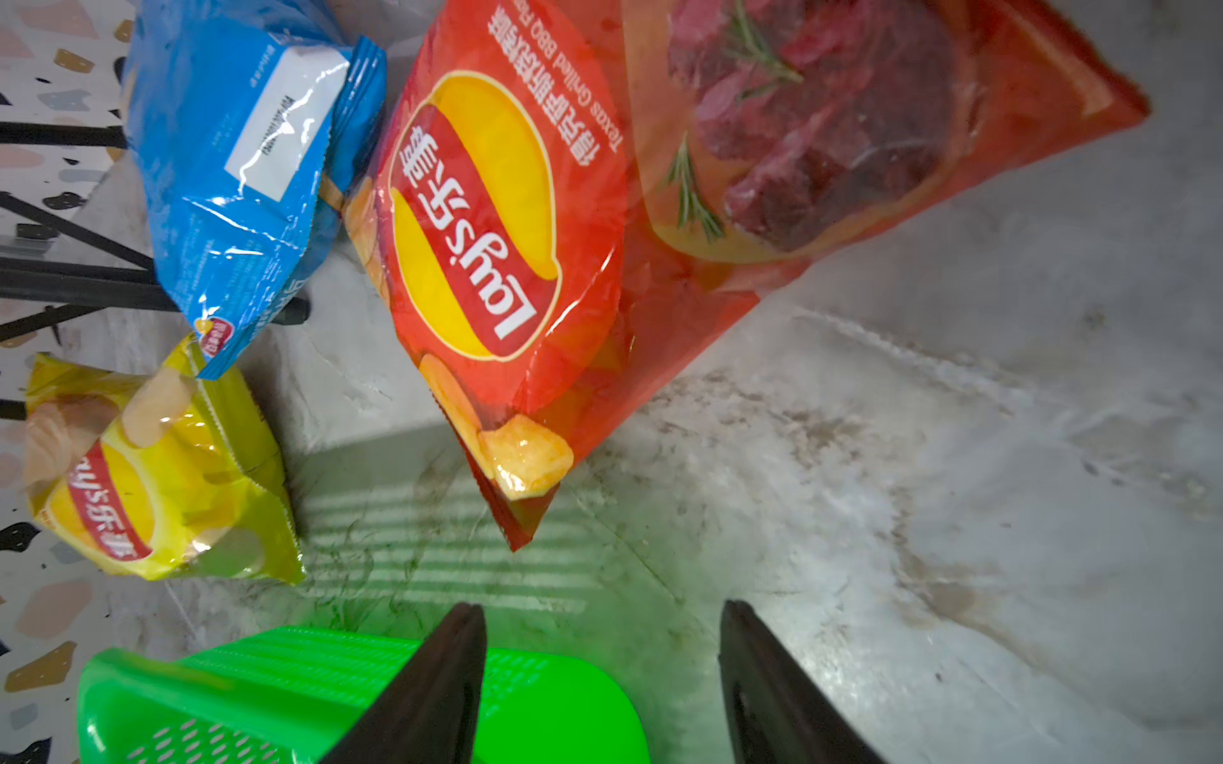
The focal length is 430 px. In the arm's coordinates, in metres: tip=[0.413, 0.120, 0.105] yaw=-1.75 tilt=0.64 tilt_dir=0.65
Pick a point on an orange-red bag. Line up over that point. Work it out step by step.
Orange-red bag: pixel (504, 218)
Going straight down, the gripper lands at: (709, 506)
Gap right in the image: about -0.040 m
Gap up in the image: about 0.091 m
Image right, in the arm's axes = (cos(yaw), sin(yaw)) = (cos(-1.75), sin(-1.75)) = (-0.178, -0.984)
Image up, in the arm's axes = (-sin(yaw), cos(yaw)) = (0.984, -0.178)
Move = gap right * image right + gap up * image up = -0.040 * (-0.178, -0.984) + 0.091 * (0.984, -0.178) = (0.097, 0.023) m
Target = tip + move = (0.413, 0.120) + (0.097, 0.023) = (0.510, 0.143) m
Distance to move = sqrt(0.097^2 + 0.023^2) = 0.100 m
Lined up before moving (within 0.02 m)? 0.100 >= 0.02, so no
